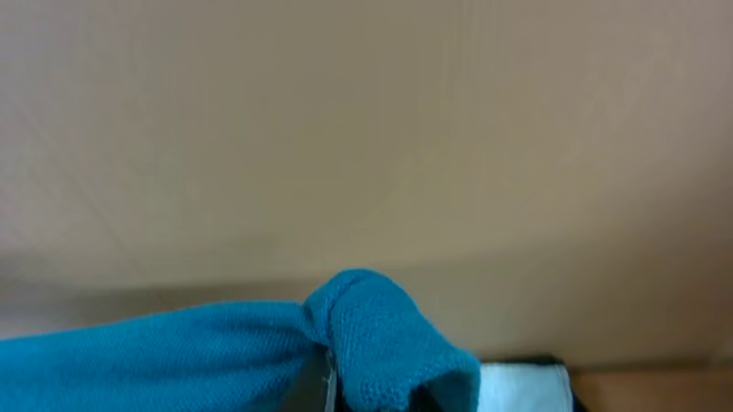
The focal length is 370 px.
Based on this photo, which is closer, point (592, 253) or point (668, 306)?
point (592, 253)

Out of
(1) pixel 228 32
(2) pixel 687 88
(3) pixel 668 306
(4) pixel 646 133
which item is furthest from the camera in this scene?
(3) pixel 668 306

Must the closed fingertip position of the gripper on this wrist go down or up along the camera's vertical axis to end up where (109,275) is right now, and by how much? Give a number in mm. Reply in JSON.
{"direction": "down", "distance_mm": 43}

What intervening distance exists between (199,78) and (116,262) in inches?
9.73

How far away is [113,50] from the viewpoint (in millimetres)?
250

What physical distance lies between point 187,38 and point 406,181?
195 millimetres

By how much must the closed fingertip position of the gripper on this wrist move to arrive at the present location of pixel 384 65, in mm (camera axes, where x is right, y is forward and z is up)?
(15, 164, 132)

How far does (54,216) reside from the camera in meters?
0.351

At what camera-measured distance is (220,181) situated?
32.2 cm

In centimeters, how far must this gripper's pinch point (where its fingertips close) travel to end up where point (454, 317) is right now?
40.2

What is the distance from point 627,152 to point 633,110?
40mm

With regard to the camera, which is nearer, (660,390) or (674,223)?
(674,223)

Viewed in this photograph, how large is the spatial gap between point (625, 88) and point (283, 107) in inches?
10.03

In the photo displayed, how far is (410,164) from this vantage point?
0.312 metres

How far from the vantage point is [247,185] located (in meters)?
0.325

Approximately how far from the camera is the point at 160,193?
33.1 centimetres

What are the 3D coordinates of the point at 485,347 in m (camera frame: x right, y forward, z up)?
(0.169, 0.511, -0.197)

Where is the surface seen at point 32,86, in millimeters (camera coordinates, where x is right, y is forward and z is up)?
(-239, 266, 86)

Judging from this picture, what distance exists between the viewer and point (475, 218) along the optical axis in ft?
1.158

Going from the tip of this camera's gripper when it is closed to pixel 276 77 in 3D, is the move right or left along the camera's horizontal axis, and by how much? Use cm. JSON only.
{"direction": "left", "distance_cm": 6.1}

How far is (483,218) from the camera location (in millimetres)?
353

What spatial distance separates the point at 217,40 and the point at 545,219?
1.047 feet

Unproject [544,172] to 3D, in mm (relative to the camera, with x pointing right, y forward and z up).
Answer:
(157, 320, 28)

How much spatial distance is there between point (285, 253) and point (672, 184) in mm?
369

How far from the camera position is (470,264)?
399mm

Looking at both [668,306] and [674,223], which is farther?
[668,306]

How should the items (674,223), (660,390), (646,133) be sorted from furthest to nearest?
(660,390) → (674,223) → (646,133)
